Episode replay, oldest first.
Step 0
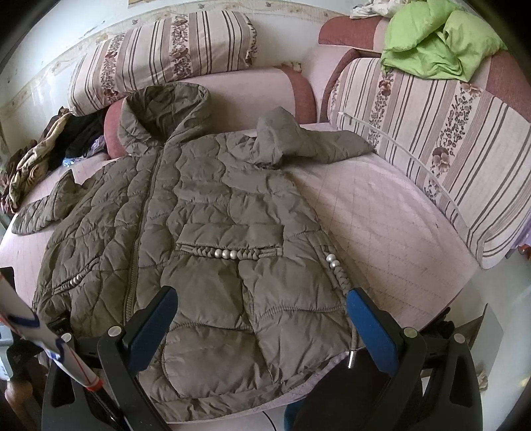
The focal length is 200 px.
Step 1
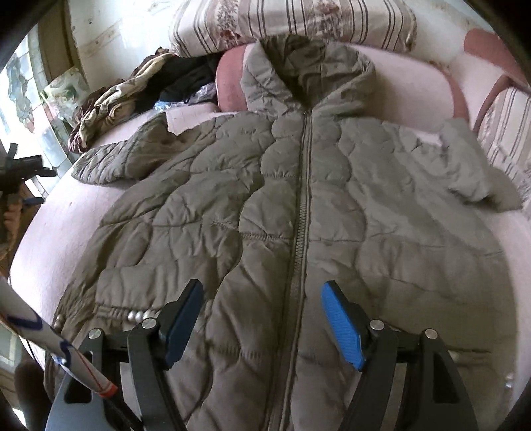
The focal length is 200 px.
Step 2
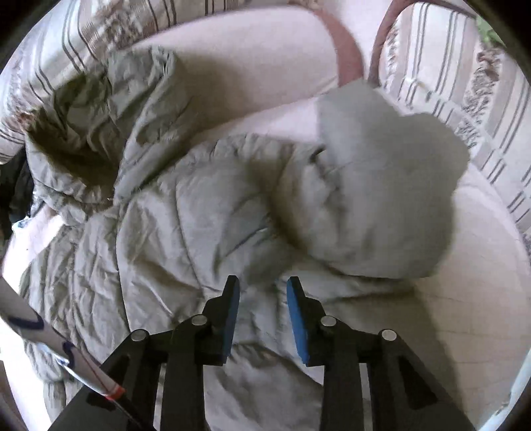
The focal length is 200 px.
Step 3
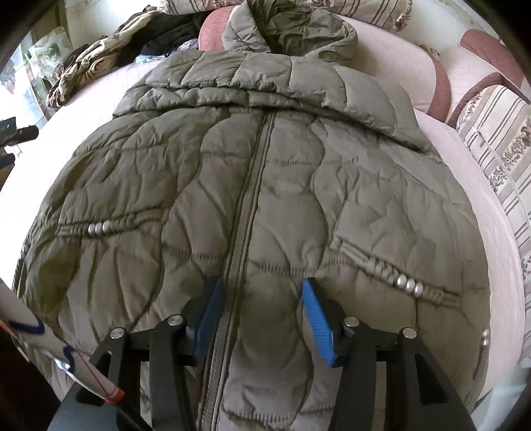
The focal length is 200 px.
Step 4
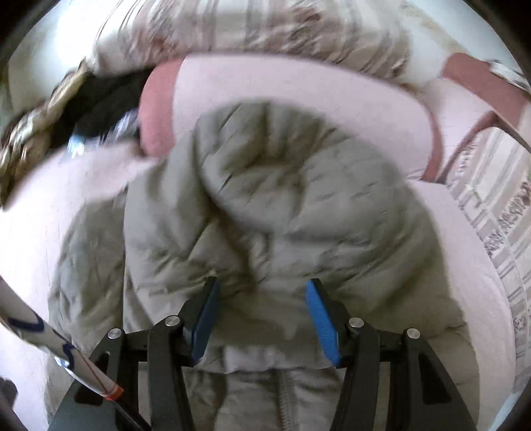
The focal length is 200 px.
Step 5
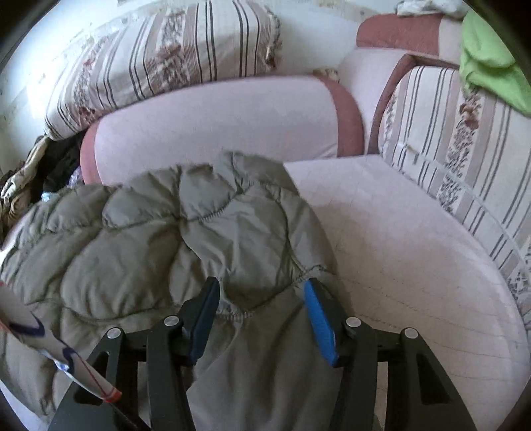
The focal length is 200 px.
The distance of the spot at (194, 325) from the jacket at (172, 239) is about 3.6 in.
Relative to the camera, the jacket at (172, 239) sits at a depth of 5.7 in.
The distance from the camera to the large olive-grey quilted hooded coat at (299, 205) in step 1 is 8.0 in.
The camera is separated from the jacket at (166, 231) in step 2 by 7.2 in.
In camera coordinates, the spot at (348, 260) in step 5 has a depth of 9.3 in.
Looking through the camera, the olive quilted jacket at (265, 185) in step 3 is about 6.1 in away.
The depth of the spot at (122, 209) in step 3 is 5.1 in.
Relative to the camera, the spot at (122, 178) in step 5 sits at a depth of 16.0 in.
